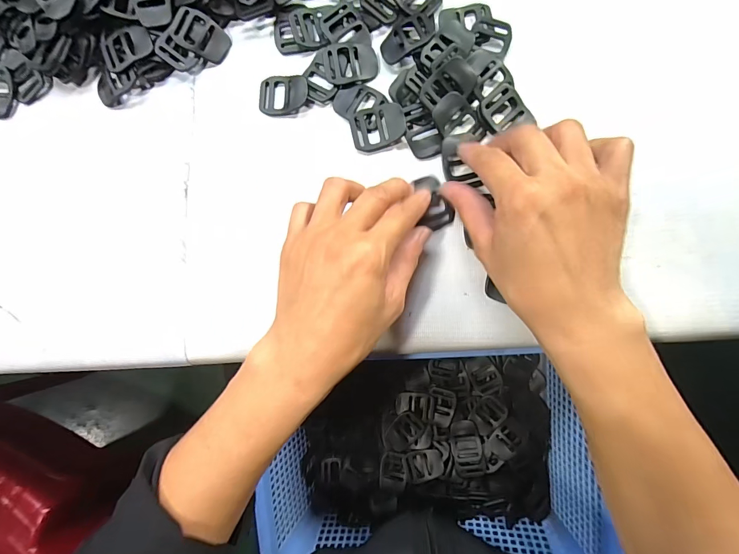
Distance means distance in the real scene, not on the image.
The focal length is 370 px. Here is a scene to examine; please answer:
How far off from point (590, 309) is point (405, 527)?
21.1 centimetres

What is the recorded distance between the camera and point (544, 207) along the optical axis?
0.584ft

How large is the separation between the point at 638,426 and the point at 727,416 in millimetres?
581

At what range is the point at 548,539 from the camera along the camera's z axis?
1.177 ft

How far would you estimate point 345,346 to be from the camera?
0.643 ft

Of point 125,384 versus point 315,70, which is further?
point 125,384

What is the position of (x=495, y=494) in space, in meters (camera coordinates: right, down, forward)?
(0.126, 0.218, 0.368)

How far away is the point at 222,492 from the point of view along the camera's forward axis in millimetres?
201

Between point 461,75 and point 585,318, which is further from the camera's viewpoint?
point 461,75

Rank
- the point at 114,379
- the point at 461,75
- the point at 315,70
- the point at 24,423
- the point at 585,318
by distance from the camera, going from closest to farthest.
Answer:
the point at 585,318 → the point at 461,75 → the point at 315,70 → the point at 24,423 → the point at 114,379

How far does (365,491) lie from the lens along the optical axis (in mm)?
365

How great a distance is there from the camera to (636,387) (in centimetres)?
18.6

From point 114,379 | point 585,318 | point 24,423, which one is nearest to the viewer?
point 585,318

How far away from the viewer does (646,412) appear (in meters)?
0.186

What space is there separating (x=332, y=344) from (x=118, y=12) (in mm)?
303

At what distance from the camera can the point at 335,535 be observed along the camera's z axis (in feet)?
1.254

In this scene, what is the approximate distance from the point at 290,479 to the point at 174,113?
1.148 feet

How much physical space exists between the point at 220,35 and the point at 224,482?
30.8 centimetres

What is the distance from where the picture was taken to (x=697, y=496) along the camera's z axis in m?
0.184

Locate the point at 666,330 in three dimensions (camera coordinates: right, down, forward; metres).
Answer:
(0.194, 0.035, 0.240)

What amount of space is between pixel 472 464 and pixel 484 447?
0.068 ft

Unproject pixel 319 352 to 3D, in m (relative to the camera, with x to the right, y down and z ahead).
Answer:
(-0.027, 0.040, 0.194)

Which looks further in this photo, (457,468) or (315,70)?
(457,468)
